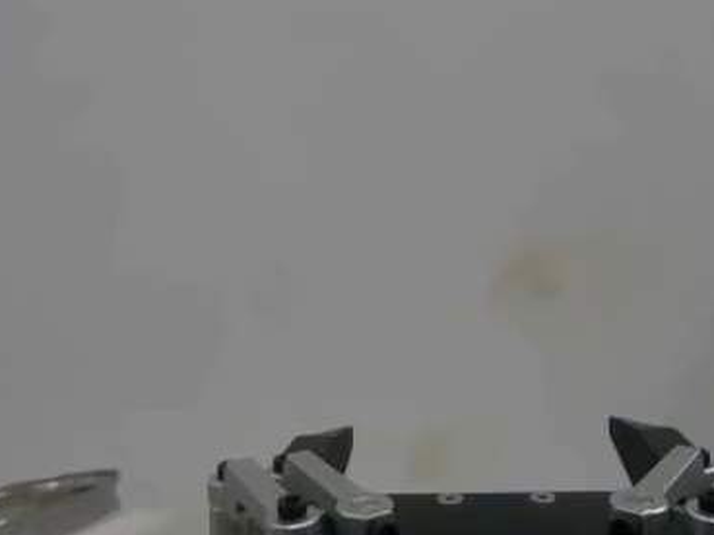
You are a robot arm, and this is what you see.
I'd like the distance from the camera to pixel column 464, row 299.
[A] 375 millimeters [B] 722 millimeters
[B] 722 millimeters
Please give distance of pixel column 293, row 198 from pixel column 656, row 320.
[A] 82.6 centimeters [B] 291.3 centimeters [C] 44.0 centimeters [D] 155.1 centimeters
[C] 44.0 centimeters
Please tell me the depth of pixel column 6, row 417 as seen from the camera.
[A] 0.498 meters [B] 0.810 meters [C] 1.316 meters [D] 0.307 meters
[B] 0.810 meters
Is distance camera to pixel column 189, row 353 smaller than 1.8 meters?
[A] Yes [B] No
[A] Yes
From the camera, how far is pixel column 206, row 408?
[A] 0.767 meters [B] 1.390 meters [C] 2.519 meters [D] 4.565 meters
[A] 0.767 meters
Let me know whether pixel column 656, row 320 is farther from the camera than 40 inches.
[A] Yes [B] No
[B] No
